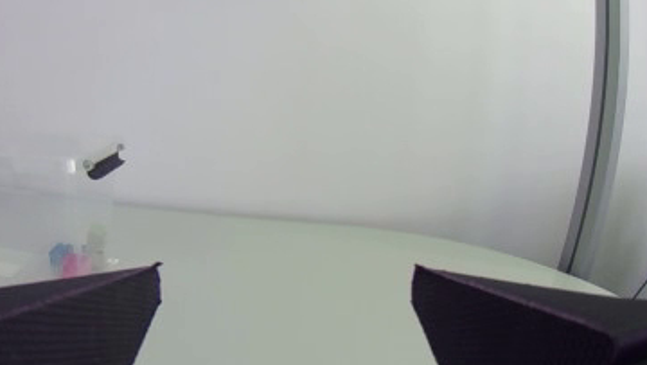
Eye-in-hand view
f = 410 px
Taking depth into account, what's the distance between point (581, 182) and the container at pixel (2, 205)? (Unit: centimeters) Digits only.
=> 87.6
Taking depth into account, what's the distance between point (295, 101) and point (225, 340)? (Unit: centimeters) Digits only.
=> 49.9
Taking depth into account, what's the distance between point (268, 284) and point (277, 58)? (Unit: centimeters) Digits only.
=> 43.3
